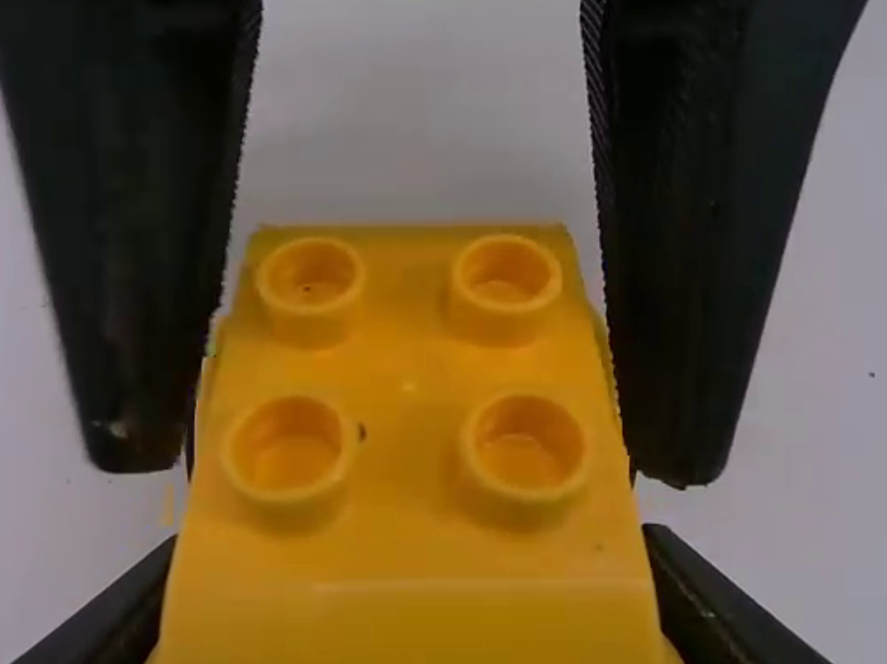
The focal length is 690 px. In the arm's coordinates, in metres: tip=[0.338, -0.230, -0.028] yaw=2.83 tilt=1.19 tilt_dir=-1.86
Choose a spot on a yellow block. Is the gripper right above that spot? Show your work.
Yellow block: pixel (411, 556)
Where the gripper would land: (416, 570)
Error right in the picture ≈ 0.001 m
Error up in the picture ≈ -0.017 m (measured in the arm's xy plane; from this camera angle, the point appears above the landing spot)
Picture right, in the arm's axes = (cos(yaw), sin(yaw)) = (cos(2.83), sin(2.83)) = (-0.952, 0.307)
Picture up, in the arm's axes = (-sin(yaw), cos(yaw)) = (-0.307, -0.952)
Move = error right × picture right + error up × picture up = 0.001 × (-0.952, 0.307) + (-0.017) × (-0.307, -0.952) = (0.004, 0.016) m
Target = tip + move = (0.338, -0.230) + (0.004, 0.016) = (0.342, -0.214) m
Length of the move = √(0.004² + 0.016²) = 0.016 m
Lined up (within 0.02 m)? 0.016 < 0.02, so yes
